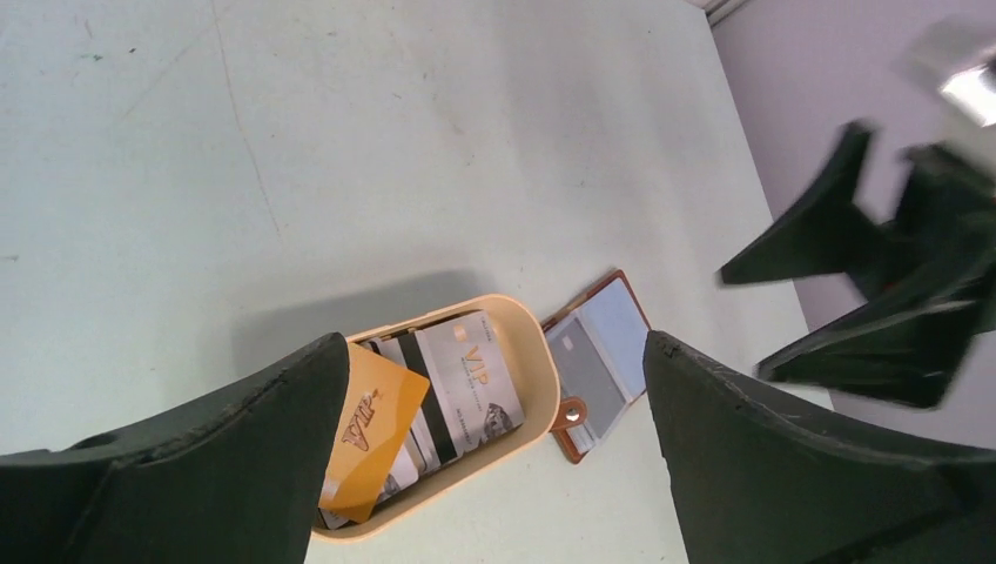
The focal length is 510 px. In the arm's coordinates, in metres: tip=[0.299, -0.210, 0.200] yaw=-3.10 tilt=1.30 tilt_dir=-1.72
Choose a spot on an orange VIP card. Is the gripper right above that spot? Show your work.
Orange VIP card: pixel (385, 393)
Where the gripper would land: (315, 410)
Gap right in the picture ≈ 0.030 m
Gap up in the picture ≈ 0.008 m
Picture right, in the arm's axes = (cos(yaw), sin(yaw)) = (cos(-3.10), sin(-3.10)) = (-0.999, -0.042)
Picture up, in the arm's axes = (-sin(yaw), cos(yaw)) = (0.042, -0.999)
Move = gap right × picture right + gap up × picture up = 0.030 × (-0.999, -0.042) + 0.008 × (0.042, -0.999) = (-0.030, -0.009) m
Goal = tip + move = (0.299, -0.210) + (-0.030, -0.009) = (0.269, -0.219) m
Length of the move = √((-0.030)² + (-0.009)²) = 0.031 m
Lined up (within 0.02 m)? 0.031 ≥ 0.02, so no
